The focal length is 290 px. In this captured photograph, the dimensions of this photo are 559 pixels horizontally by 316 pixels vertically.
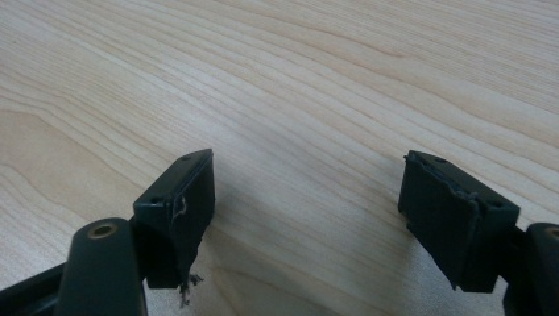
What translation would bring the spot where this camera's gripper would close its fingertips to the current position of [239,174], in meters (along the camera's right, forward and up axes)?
(-0.025, 0.006, 0.000)

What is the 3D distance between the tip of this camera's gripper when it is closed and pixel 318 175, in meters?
0.009

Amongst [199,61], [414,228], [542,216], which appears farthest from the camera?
[199,61]

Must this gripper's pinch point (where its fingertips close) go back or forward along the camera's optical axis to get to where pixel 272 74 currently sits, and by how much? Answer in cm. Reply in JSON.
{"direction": "forward", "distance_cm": 3.0}

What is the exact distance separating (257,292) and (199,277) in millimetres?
21

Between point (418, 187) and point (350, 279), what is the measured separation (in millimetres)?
41

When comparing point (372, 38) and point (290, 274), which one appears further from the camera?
point (372, 38)

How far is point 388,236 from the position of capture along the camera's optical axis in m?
0.106

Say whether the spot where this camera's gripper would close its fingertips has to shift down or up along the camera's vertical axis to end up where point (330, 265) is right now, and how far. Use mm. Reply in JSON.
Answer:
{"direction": "down", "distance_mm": 32}

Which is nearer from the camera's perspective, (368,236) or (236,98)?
(368,236)

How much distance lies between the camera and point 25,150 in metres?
0.123

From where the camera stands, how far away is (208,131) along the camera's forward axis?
127 millimetres

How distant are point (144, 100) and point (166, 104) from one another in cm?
1.1

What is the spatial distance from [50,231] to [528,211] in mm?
183

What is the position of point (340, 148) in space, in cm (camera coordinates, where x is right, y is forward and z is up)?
(2.6, 12.3, 0.4)

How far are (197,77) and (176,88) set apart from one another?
12mm

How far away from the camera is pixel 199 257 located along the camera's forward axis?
103mm

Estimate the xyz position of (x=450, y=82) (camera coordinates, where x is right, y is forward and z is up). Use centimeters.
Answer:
(8.3, 13.9, 3.7)

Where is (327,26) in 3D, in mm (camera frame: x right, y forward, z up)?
(27, 158, 72)

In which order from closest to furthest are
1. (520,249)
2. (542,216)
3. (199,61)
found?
(520,249)
(542,216)
(199,61)

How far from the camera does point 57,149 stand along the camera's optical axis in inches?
4.84

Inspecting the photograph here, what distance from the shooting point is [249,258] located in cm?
10.3

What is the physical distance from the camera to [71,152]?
0.401 ft

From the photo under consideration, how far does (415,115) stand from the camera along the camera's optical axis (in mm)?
130

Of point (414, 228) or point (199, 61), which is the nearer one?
point (414, 228)

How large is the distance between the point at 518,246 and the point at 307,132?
0.269 feet

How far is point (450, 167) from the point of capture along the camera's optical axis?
80mm
